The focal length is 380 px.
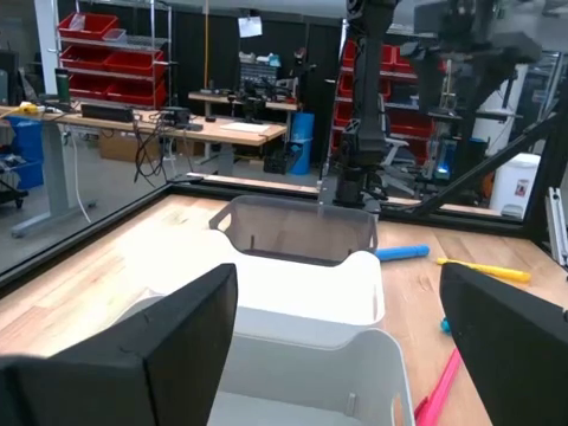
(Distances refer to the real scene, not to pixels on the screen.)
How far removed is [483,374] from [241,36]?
16.636ft

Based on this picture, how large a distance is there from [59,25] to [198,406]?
572.8 centimetres

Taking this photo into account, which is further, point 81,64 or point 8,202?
point 81,64

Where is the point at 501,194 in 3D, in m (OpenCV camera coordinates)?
(2.179, -0.184, 3.692)

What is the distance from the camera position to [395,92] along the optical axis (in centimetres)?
421.5

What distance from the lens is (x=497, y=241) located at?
0.69 m

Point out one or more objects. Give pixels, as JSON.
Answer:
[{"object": "white bin", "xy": [295, 309]}]

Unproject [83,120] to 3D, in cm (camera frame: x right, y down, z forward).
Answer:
(-106.5, -49.5, 210.6)

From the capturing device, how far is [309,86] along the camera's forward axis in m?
4.55

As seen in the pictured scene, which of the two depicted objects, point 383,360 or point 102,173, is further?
point 102,173

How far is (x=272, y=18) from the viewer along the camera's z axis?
4534 millimetres

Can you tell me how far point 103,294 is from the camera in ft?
1.45

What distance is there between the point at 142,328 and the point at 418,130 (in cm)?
446.4

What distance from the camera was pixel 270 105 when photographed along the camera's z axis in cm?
393.0

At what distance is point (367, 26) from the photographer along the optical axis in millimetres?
656

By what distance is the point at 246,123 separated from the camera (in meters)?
2.48

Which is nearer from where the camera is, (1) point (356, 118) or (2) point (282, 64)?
(1) point (356, 118)

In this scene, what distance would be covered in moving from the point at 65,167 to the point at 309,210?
2669mm
